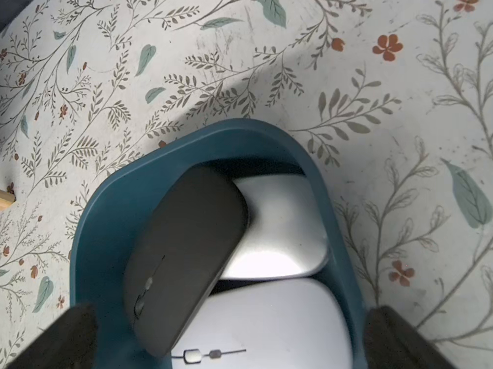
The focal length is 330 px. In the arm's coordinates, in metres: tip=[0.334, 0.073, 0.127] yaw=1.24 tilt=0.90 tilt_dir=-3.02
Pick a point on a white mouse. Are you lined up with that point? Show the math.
White mouse: at (284, 246)
Where the gripper would land if lowered vertically: (325, 291)
Error right in the picture: about -0.020 m
Error up in the picture: about 0.022 m
Picture right, in the arm's axes = (cos(yaw), sin(yaw)) = (cos(1.24), sin(1.24)) = (0.325, 0.946)
Picture up, in the arm's axes = (-sin(yaw), cos(yaw)) = (-0.946, 0.325)
Move = error right * picture right + error up * picture up = -0.020 * (0.325, 0.946) + 0.022 * (-0.946, 0.325) = (-0.027, -0.012) m
Target = tip + move = (0.334, 0.073) + (-0.027, -0.012) = (0.307, 0.061) m
Length of the move = sqrt((-0.027)^2 + (-0.012)^2) = 0.030 m
Lined up (within 0.02 m)? 0.030 >= 0.02, so no
